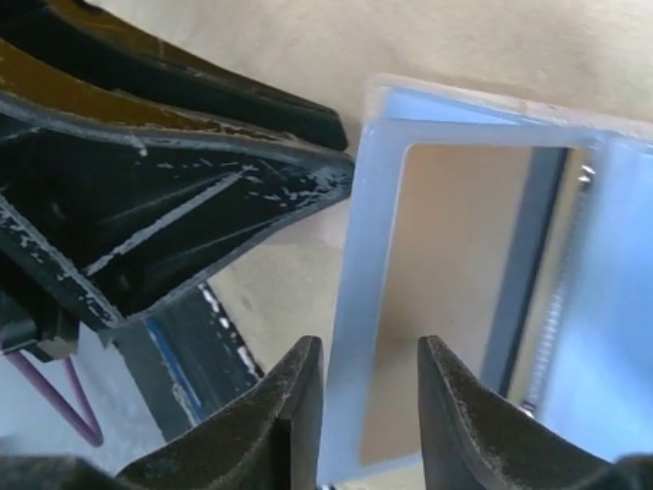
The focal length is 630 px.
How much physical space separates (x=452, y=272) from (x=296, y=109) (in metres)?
0.071

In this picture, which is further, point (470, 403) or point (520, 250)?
point (520, 250)

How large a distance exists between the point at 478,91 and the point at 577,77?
0.100 feet

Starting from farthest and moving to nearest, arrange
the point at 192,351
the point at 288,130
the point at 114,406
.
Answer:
the point at 114,406 > the point at 192,351 > the point at 288,130

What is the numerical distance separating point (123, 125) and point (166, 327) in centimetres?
22.1

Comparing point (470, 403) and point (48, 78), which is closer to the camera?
point (470, 403)

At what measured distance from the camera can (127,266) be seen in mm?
178

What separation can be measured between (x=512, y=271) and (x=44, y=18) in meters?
0.132

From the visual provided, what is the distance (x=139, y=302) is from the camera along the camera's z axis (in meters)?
0.180

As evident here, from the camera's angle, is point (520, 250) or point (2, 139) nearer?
point (2, 139)

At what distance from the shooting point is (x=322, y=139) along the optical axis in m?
0.194

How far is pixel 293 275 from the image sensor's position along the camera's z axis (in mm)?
262

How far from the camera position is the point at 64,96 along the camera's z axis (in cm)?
14.2

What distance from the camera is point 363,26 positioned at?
21.1cm

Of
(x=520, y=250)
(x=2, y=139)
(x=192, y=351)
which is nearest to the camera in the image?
(x=2, y=139)

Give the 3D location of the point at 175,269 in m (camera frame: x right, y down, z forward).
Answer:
(-0.043, 0.007, 0.183)

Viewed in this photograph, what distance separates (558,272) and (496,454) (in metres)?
0.105

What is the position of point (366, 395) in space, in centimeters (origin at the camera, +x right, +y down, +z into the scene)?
(1.0, 3.6, 14.6)

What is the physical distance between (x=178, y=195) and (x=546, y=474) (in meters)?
0.125

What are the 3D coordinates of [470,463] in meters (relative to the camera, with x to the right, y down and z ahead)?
(0.017, 0.026, 0.071)

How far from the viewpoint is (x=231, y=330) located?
0.304 m

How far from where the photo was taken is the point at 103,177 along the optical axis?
0.524 ft

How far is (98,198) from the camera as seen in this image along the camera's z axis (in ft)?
0.536
